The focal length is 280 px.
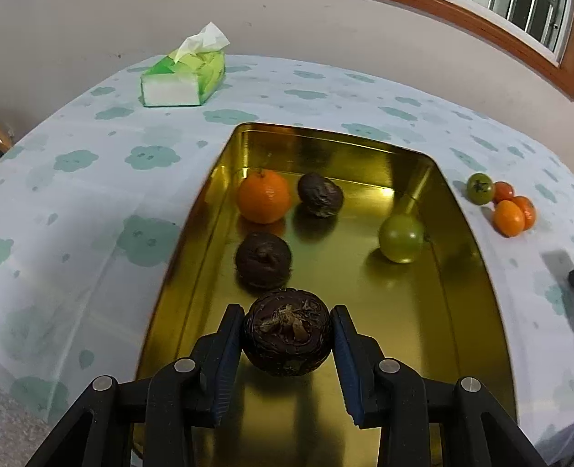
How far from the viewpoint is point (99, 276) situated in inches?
6.44

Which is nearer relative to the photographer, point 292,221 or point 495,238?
point 292,221

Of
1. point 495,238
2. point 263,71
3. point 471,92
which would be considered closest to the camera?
point 495,238

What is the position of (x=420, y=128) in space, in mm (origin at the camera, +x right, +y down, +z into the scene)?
(213, -168, 391)

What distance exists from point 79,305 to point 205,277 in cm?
9.3

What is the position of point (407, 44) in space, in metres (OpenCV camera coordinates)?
(0.357, -0.564, 0.641)

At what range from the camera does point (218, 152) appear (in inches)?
10.76

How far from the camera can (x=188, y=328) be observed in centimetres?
14.7

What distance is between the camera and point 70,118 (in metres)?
0.325

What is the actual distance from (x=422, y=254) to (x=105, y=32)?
3.937 feet

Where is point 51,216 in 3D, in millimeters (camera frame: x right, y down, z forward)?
(-218, -17, 192)

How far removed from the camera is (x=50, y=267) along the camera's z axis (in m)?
0.159

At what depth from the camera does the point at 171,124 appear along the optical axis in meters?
0.310

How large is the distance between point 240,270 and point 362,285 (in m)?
0.083

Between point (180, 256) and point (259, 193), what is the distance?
8.0 centimetres

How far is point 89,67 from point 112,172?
1.038m

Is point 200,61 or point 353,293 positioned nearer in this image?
point 353,293

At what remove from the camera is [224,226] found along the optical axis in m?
0.204

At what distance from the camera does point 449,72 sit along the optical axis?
0.664 meters

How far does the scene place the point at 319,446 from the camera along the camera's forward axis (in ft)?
0.371

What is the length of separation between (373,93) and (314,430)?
53.2 cm

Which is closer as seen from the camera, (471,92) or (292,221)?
(292,221)

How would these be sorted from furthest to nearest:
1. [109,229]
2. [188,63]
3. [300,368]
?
[188,63] > [109,229] > [300,368]
